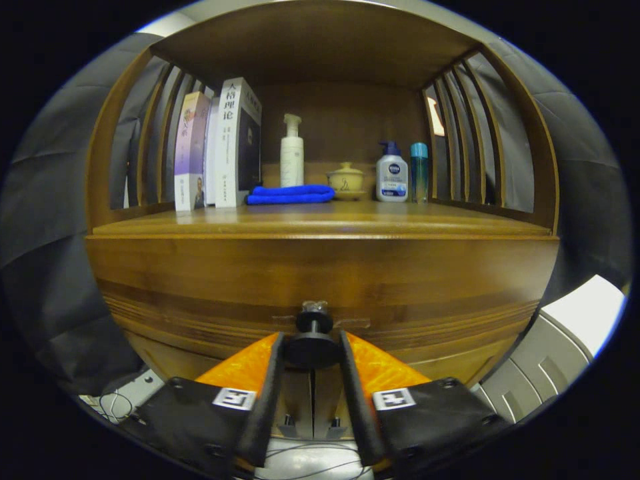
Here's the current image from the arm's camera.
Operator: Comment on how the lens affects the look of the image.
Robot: The wide fisheye lens bends straight lines into curves and leaves the corners black.
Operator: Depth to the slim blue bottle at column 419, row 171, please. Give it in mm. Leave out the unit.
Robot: 385
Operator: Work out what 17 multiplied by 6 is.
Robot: 17 multiplied by 6 is 102.
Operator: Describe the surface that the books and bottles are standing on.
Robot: They are standing on a brown wooden shelf with slatted sides.
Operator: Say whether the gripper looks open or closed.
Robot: The gripper is partly open, with its jaws on either side of a dark round knob.
